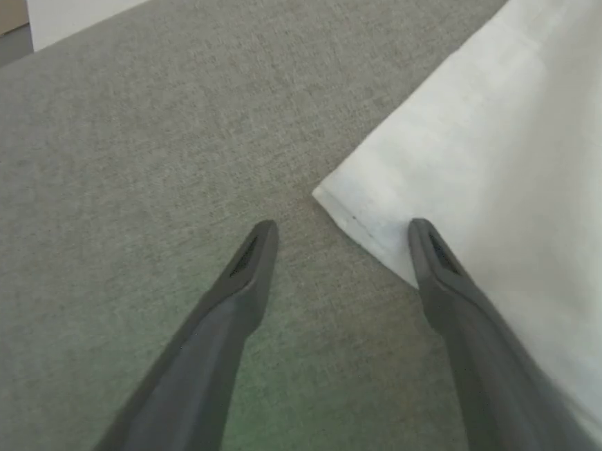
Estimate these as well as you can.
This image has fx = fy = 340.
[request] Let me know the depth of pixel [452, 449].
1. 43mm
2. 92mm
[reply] 2. 92mm
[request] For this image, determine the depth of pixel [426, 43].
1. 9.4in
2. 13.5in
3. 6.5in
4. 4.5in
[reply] 4. 4.5in
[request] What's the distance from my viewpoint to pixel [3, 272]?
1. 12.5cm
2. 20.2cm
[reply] 1. 12.5cm
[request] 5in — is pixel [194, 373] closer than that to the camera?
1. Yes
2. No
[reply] 1. Yes
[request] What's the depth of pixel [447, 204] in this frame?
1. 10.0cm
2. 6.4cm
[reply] 1. 10.0cm
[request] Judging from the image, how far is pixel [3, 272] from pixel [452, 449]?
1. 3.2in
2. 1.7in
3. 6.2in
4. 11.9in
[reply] 3. 6.2in
